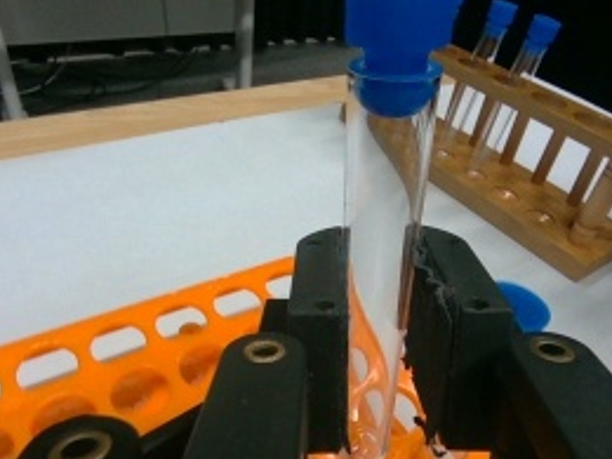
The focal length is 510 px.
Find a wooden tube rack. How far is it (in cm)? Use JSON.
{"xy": [556, 220], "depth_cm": 34.0}
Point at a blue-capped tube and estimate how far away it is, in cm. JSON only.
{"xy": [401, 1], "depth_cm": 5.6}
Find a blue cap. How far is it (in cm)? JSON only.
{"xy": [500, 8], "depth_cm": 32.0}
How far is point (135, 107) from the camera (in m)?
0.46
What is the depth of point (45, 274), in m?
0.26
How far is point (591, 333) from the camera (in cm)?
28.2
